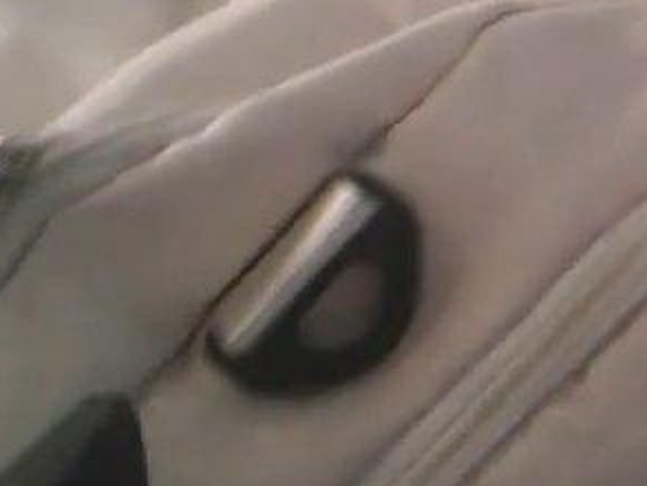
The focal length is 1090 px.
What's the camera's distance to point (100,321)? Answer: 26.8 cm.
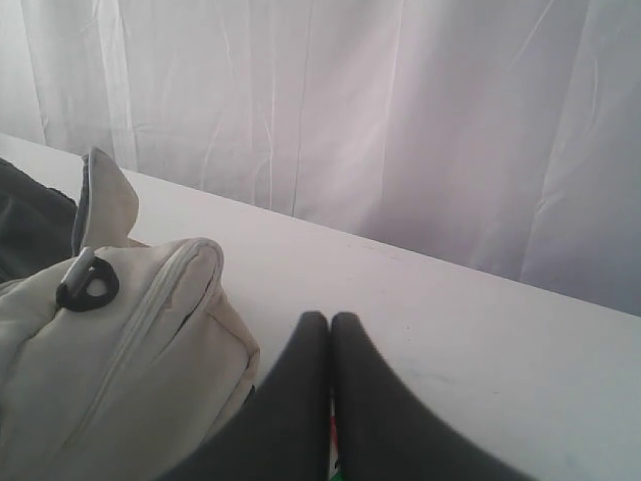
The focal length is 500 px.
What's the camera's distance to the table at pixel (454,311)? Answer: 66.9 cm.
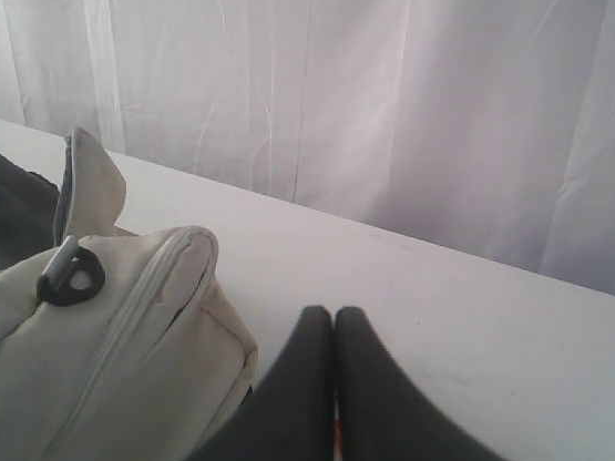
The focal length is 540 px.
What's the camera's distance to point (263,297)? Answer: 65.4 cm.
